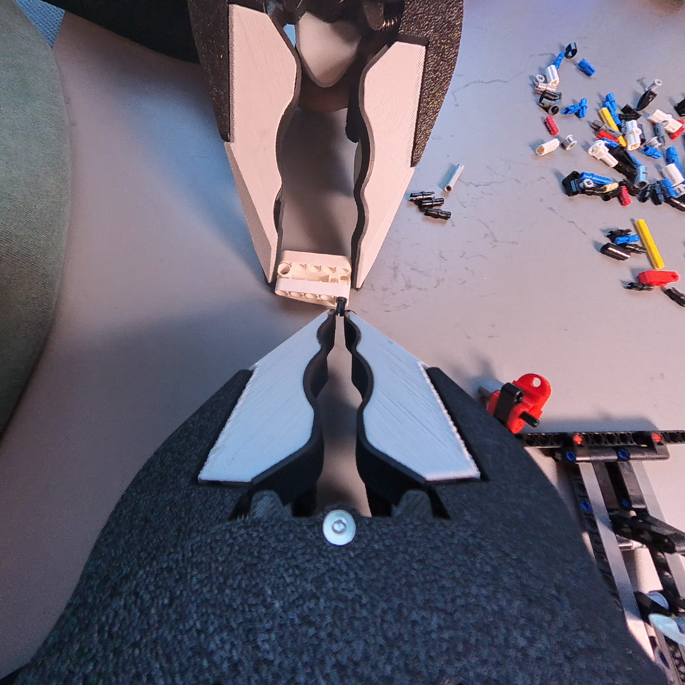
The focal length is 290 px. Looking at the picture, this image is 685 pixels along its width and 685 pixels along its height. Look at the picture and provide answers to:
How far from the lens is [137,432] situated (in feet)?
0.443

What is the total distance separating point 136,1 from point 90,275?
179 mm

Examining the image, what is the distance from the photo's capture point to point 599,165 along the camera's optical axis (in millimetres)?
225

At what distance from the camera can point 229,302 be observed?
0.516 ft

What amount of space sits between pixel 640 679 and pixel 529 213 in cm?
23.2

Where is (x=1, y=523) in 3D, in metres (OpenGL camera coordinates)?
(-0.142, -0.075, -0.119)

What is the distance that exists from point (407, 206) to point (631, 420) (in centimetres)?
19.0

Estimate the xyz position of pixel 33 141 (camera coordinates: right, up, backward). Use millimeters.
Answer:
(-152, 98, -141)

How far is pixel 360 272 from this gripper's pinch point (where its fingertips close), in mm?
26

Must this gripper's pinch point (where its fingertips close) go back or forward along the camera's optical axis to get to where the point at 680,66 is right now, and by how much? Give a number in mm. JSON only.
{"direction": "forward", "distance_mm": 122}

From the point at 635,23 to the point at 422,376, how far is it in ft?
1.512

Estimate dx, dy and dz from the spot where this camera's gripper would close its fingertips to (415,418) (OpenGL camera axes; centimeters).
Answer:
(2.0, -3.5, 7.4)

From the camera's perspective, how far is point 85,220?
15.7 cm

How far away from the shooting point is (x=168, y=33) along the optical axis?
18.4 centimetres

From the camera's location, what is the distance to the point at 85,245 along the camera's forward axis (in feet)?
0.505

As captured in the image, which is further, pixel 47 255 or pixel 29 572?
pixel 47 255

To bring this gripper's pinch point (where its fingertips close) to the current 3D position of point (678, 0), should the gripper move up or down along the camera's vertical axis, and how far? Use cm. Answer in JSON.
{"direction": "up", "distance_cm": 34.9}

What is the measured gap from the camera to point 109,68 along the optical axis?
0.184m

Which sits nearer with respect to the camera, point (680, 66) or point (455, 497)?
point (455, 497)

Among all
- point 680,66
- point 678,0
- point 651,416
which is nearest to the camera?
point 651,416

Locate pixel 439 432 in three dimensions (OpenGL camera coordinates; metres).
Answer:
(0.025, -0.023, -0.074)

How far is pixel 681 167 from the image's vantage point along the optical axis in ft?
0.777

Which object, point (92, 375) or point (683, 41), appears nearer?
point (92, 375)

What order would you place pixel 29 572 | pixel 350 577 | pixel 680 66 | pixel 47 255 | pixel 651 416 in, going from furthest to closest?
1. pixel 680 66
2. pixel 651 416
3. pixel 47 255
4. pixel 29 572
5. pixel 350 577

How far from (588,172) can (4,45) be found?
0.376 metres

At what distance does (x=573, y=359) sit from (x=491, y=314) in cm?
5.8

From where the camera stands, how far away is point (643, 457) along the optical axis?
5.94 inches
